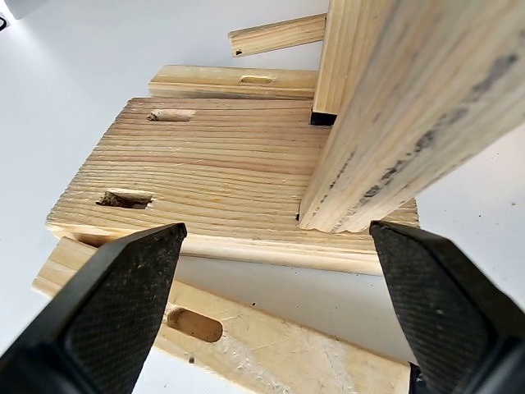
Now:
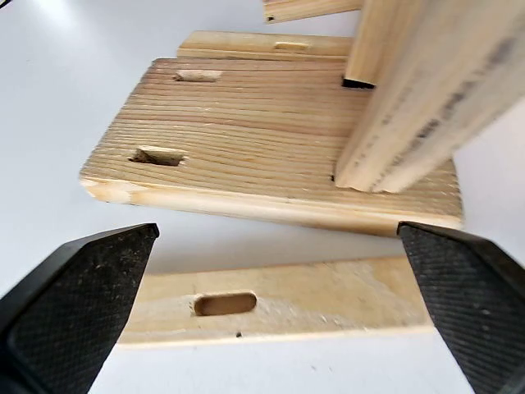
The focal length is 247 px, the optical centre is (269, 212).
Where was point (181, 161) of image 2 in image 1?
[149, 203]
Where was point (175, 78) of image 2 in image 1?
[149, 118]
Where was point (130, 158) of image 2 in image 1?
[98, 202]
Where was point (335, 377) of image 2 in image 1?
out of view
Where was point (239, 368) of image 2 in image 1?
out of view
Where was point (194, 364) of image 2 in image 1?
out of view
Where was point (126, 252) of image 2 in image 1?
on the gripper
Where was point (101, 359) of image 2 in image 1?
on the gripper
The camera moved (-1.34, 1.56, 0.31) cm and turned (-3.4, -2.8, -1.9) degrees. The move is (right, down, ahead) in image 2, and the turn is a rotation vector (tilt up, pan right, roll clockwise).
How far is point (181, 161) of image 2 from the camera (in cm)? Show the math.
Same point in image 1: (149, 203)
Lens distortion: small
With the camera's turn undone = (149, 203) rotated by (3.4, 2.8, 1.9) degrees = (164, 185)
Disparity in y = 185 - 161 = 24 px
Pixels from centre = 185 - 212 = -27 px
Depth = (focal length * move down - pixels from centre * move ahead) / disparity = (247 * 1.56 - (-27) * 0.31) / 24 = (385.32 - (-8.37)) / 24 = 393.69 / 24 = 16.4 cm
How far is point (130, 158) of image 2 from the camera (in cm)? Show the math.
Same point in image 1: (98, 202)
Lens distortion: small
With the camera's turn undone = (98, 202) rotated by (3.4, 2.8, 1.9) degrees = (115, 182)
Disparity in y = 182 - 158 = 24 px
Pixels from centre = 182 - 212 = -30 px
Depth = (focal length * move down - pixels from centre * move ahead) / disparity = (247 * 1.56 - (-30) * 0.31) / 24 = (385.32 - (-9.3)) / 24 = 394.62 / 24 = 16.4 cm
